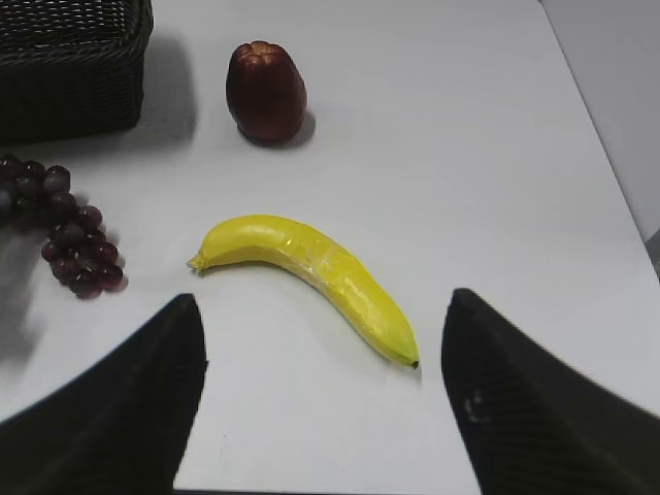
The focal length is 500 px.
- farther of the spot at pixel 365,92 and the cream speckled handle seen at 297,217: Not in frame.
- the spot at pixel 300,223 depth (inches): 14.7
